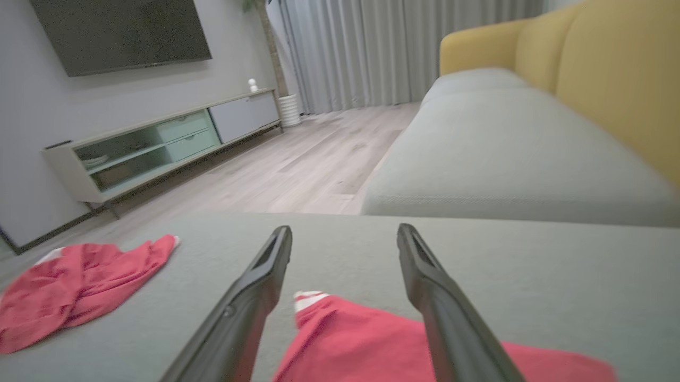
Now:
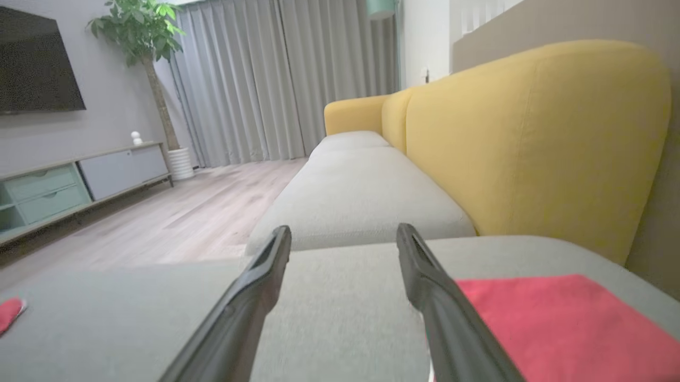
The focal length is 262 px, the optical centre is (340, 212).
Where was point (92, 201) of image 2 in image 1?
[220, 144]
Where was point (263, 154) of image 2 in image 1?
[365, 99]
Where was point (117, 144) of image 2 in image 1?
[238, 91]
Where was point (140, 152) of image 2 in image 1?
[256, 99]
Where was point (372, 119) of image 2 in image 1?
[502, 52]
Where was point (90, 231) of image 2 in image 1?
[220, 170]
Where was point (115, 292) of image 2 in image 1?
[253, 239]
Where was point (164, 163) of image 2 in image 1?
[276, 110]
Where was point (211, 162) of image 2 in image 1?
[315, 109]
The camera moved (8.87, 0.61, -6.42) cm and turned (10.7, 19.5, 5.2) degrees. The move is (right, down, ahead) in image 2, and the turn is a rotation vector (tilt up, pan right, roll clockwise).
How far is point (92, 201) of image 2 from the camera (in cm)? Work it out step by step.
Match in image 1: (220, 144)
Lens distortion: too large to triangulate
Depth ~ 193.1 cm
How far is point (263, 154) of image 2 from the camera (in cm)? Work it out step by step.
Match in image 1: (365, 99)
Lens distortion: small
Without the rotation = (365, 99) rotated by (-10.7, -19.5, -5.2) degrees = (267, 153)
Parallax in x = 267 - 263 = 4 px, too small to triangulate
Depth ~ 373.3 cm
